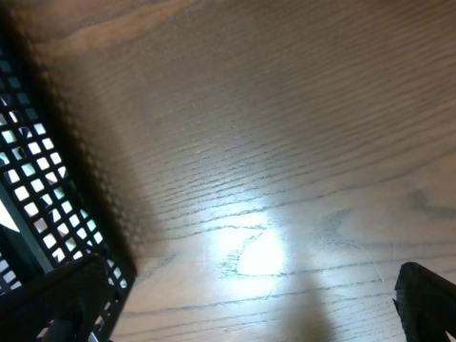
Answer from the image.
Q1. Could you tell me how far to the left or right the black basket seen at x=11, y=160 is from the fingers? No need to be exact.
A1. 15 centimeters to the left

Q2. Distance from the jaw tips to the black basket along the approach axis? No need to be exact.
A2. Around 11 centimeters

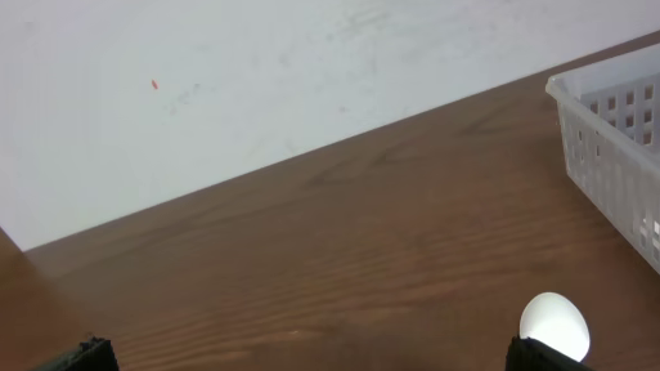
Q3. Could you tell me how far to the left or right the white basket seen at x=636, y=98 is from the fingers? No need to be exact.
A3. 26 centimeters to the right

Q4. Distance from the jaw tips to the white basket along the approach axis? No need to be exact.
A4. Around 27 centimeters

